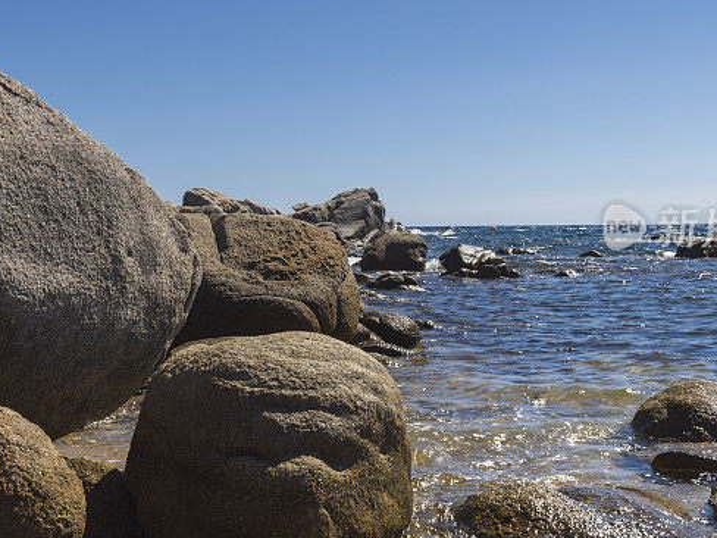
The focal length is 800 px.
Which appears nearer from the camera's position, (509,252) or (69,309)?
(69,309)

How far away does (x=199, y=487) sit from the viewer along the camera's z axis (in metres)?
4.32

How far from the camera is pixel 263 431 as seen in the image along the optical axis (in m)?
4.27

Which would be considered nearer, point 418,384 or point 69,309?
point 69,309

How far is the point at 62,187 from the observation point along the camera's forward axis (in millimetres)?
4836

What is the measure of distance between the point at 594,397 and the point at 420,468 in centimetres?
372

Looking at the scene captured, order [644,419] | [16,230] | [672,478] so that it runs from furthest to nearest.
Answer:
[644,419] → [672,478] → [16,230]

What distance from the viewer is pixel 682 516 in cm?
567

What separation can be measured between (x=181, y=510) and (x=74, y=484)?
0.61 m

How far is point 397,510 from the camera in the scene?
15.6ft

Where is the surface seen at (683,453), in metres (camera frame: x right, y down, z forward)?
(2.70, 1.52, 6.81)

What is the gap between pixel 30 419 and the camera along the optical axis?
4837 mm

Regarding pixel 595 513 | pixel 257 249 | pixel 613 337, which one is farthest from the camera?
pixel 613 337

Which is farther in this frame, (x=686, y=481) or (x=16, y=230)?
(x=686, y=481)

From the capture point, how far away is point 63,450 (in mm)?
6485

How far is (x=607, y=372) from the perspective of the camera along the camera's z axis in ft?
36.2

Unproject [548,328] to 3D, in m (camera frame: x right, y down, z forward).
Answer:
(3.67, 1.14, 15.68)

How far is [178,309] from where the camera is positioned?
557 cm

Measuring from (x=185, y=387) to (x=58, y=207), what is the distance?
135cm

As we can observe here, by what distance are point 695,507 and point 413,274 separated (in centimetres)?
2407

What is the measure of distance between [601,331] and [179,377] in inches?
473

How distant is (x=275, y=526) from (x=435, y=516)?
1.57 meters

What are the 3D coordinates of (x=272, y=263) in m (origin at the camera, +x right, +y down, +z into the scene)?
(-1.07, -0.07, 9.97)
